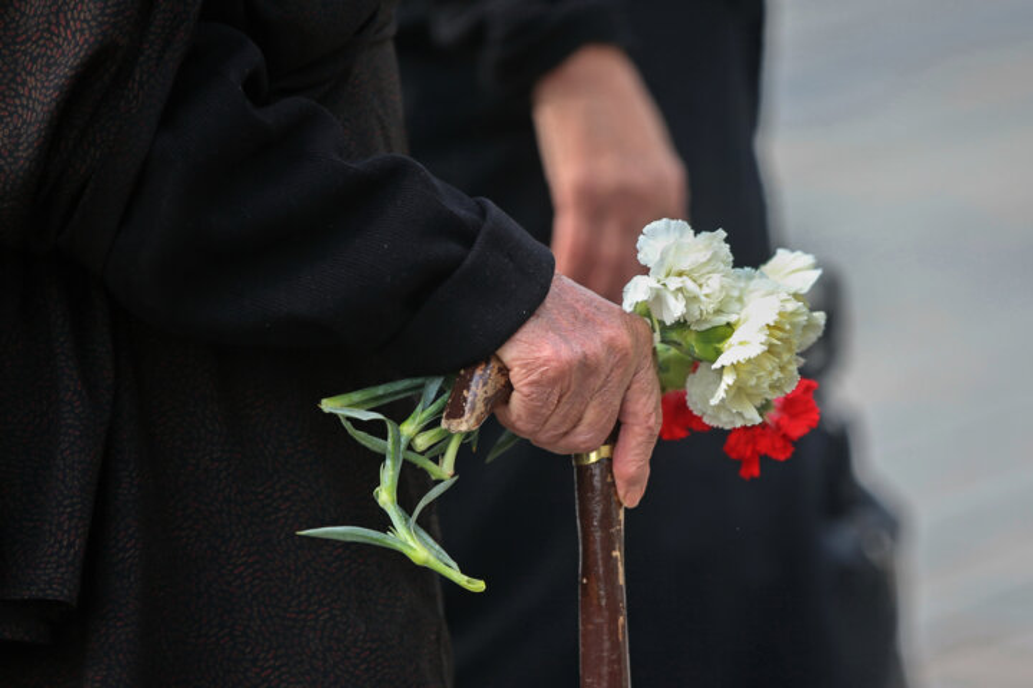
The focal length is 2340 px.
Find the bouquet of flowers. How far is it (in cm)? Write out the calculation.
Pixel: (695, 366)
Edges: (299, 533), (824, 314)
Span in the image = √((824 − 299)² + (533 − 314)²) = 569 px
True span ≈ 31.3 cm
Distance from the camera = focal length × true span / span in the image = 2340 × 31.3 / 569 = 128.7 cm
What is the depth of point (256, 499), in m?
1.296
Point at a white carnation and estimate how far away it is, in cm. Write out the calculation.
Pixel: (755, 354)
Edges: (712, 424), (791, 294)
Span in the image = √((791 − 712)² + (424 − 294)²) = 152 px
True span ≈ 8.4 cm
Distance from the camera = focal length × true span / span in the image = 2340 × 8.4 / 152 = 129.3 cm
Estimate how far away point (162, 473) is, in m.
1.277
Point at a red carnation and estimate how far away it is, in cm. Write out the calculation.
Pixel: (775, 430)
Edges: (739, 467), (817, 387)
Span in the image = √((817 − 739)² + (467 − 387)²) = 112 px
True span ≈ 6.4 cm
Distance from the camera = focal length × true span / span in the image = 2340 × 6.4 / 112 = 133.7 cm
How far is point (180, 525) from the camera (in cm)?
127.9
